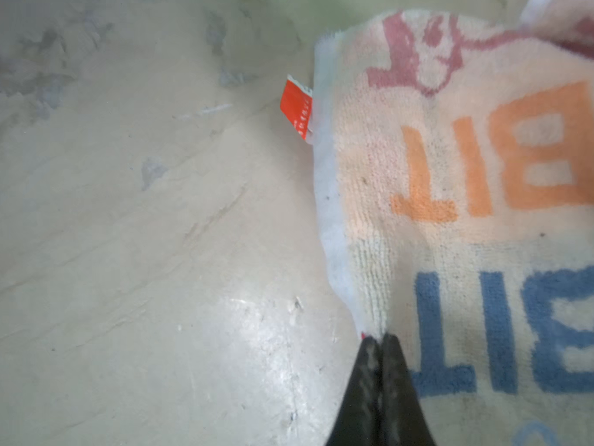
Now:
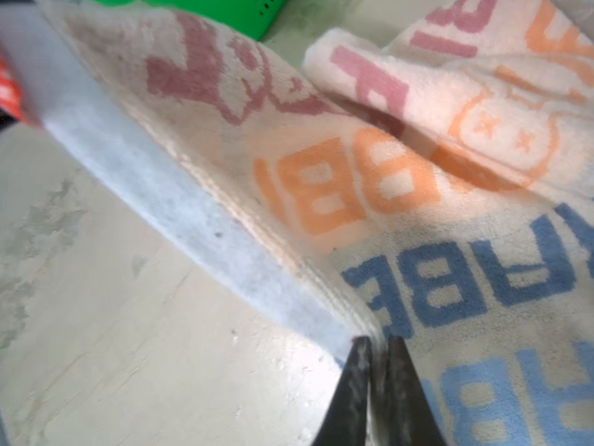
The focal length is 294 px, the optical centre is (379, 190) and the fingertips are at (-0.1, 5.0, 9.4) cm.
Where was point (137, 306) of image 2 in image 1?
[141, 229]
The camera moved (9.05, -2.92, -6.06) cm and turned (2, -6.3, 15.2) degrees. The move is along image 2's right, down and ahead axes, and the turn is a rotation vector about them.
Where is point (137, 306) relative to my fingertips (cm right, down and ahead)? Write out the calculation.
Match in image 1: (141, 229)
Lens distortion: small
With the camera's turn undone = (141, 229) rotated by (-2, 6.3, -15.2) degrees = (206, 289)
Shift in x = 206 − 137 = 69 px
Pixels from centre = 206 − 379 = -173 px
Depth = (focal length × move right − pixels from centre × move ahead) / shift = (294 × 9.05 − (-173) × (-6.06)) / 69 = (2660.7 − 1048.38) / 69 = 1612.32 / 69 = 23.4 cm
Right of the camera ≈ -19.3 cm
Down from the camera ≈ 8.6 cm
Offset = (right, down, depth) − fingertips = (-19.3, 8.6, 23.4) − (-0.1, 5.0, 9.4) = (-19.2, 3.6, 14.0) cm
Between the fingers? no
